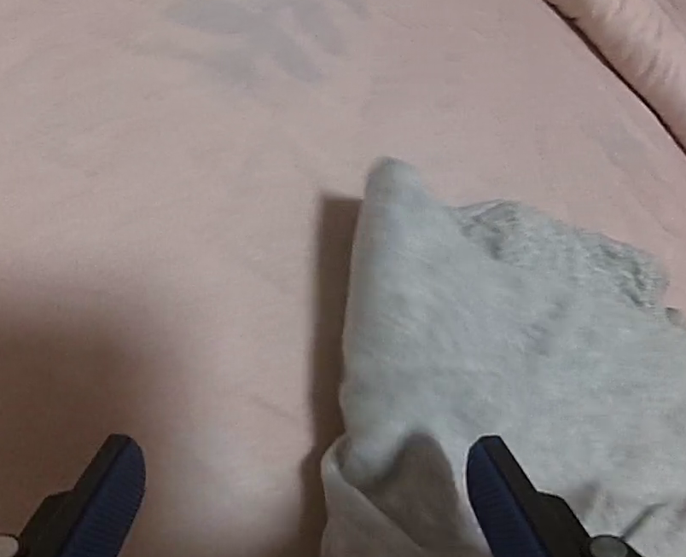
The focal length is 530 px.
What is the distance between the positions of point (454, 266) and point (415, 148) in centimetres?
7.0

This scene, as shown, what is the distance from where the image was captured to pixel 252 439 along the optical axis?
0.468 ft

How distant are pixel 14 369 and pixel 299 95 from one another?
153mm

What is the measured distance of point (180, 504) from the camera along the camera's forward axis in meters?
0.126

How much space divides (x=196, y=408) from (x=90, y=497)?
5.8 centimetres

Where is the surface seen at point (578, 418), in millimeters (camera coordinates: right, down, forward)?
(99, 57, 198)

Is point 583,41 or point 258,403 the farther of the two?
point 583,41

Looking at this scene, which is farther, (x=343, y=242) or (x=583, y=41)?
(x=583, y=41)

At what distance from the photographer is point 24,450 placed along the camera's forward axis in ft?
0.365

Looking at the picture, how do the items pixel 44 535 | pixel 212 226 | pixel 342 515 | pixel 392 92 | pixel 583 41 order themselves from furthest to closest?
pixel 583 41 > pixel 392 92 > pixel 212 226 > pixel 342 515 > pixel 44 535

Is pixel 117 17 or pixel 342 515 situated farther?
pixel 117 17

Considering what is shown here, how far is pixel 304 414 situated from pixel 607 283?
0.611 ft

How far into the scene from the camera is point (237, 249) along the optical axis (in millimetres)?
166

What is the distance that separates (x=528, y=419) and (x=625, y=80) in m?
0.419

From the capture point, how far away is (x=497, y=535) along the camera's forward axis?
93 mm

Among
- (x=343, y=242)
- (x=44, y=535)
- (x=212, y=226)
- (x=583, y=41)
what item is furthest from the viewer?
(x=583, y=41)

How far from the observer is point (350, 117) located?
0.218 m

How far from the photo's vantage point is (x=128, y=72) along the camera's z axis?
0.173m

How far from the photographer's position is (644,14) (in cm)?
39.9

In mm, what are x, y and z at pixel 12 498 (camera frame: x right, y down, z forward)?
(-83, 55, 105)

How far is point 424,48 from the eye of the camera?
27.4 centimetres

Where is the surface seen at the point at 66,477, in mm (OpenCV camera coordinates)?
(-71, 50, 114)

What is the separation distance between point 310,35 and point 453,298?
143mm
